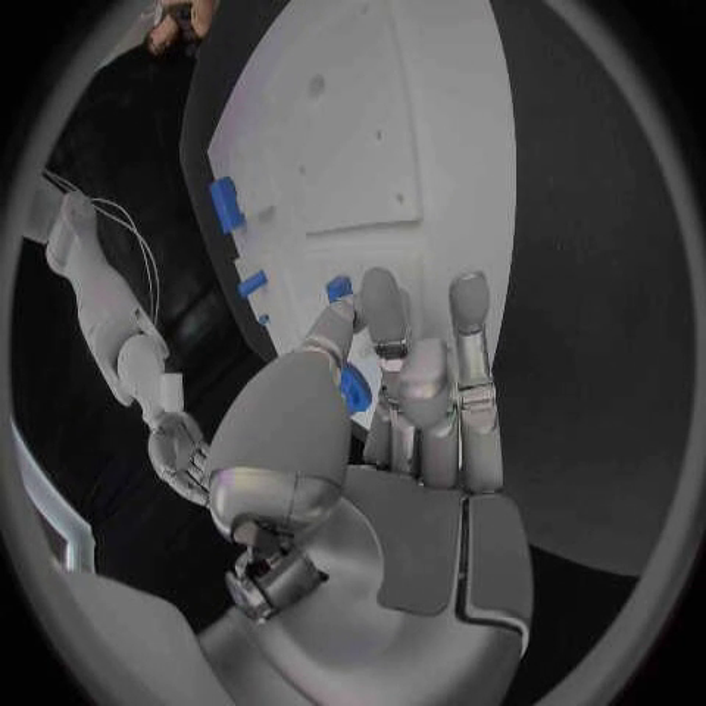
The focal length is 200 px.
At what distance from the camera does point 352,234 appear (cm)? 13.7 cm
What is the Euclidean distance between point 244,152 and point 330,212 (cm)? 13.3 cm
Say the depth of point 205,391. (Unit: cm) 102.2 cm
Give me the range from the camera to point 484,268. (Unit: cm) 9.1 cm
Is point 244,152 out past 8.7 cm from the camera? yes
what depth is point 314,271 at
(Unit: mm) 180 mm
